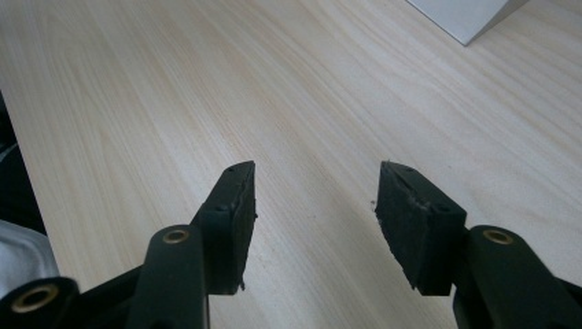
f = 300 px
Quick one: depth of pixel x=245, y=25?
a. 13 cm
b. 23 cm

b.

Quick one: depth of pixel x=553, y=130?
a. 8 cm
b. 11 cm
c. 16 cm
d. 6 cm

c.

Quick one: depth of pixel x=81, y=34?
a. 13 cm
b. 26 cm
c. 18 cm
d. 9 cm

b.

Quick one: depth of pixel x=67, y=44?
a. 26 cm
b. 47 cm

a.

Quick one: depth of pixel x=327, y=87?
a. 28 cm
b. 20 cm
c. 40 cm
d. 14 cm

b.

